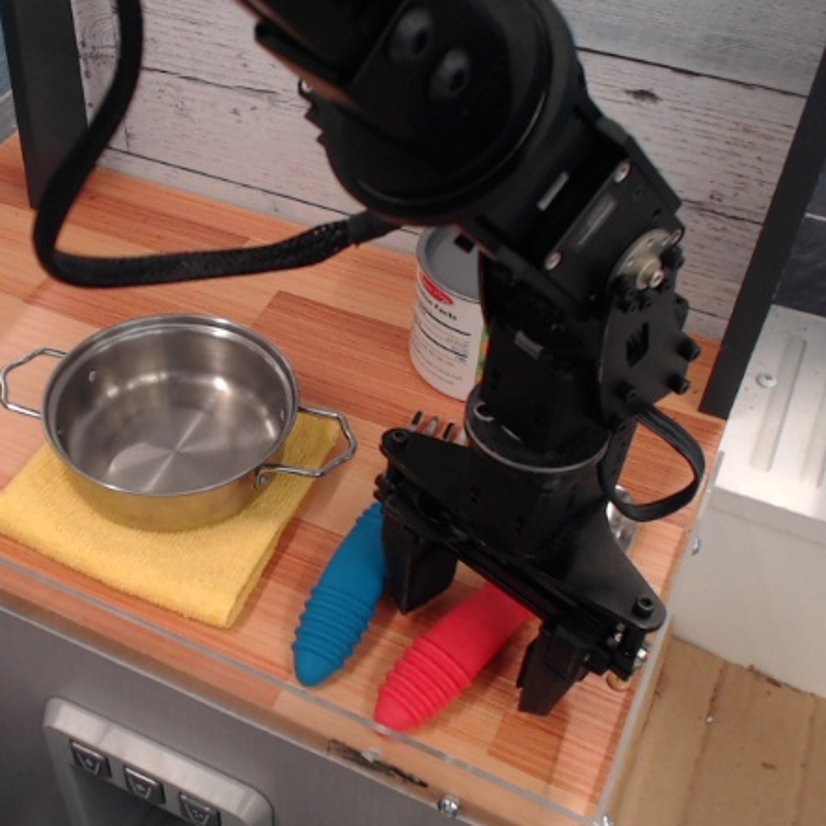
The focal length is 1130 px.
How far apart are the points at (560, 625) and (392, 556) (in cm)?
6.3
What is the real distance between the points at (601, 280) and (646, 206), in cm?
1.9
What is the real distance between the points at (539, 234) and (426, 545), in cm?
15.9
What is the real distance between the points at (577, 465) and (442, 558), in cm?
10.4
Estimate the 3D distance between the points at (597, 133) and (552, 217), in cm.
1.9
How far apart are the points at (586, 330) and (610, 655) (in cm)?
10.6
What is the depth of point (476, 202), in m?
0.20
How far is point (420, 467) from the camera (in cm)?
36.0
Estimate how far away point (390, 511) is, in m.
0.37
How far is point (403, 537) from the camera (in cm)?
37.0
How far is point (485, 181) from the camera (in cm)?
20.5
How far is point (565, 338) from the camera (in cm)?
28.5
